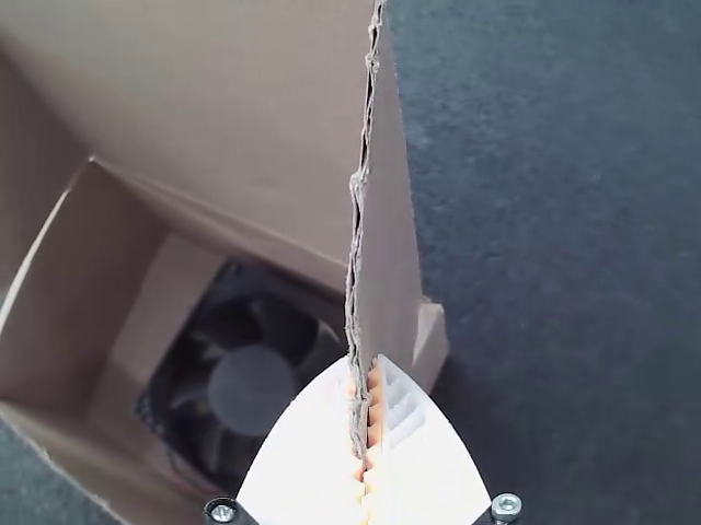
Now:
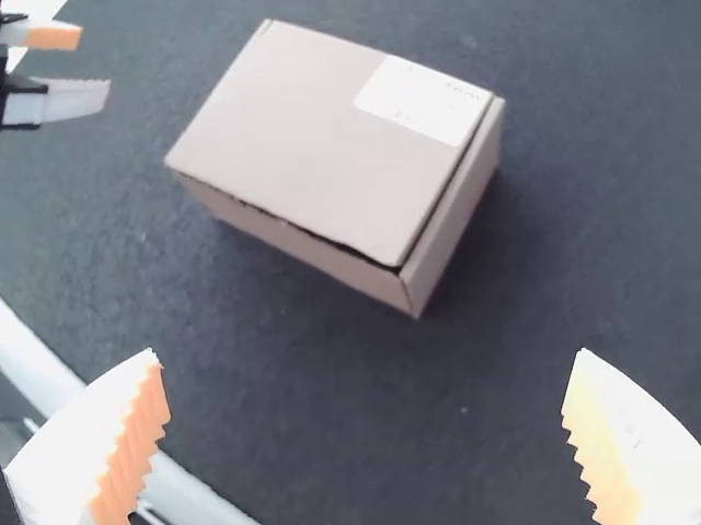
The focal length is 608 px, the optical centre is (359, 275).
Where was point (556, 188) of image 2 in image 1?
[550, 381]
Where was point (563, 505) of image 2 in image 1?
out of view
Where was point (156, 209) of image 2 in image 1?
hidden
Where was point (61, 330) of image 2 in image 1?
out of view
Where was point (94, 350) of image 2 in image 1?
out of view
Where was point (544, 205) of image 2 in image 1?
[530, 409]
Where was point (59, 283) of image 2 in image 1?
out of view
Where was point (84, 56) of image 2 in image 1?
out of view
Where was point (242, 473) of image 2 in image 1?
out of view
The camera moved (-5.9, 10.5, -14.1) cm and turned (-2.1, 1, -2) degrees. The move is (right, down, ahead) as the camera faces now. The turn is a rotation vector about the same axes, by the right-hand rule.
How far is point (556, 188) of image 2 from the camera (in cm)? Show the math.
In image 1: (550, 381)
Lens distortion: too large to triangulate
Depth by eye ≈ 40.9 cm
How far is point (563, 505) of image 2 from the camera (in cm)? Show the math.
In image 1: out of view, so can't triangulate
Depth by eye ≈ 34.6 cm
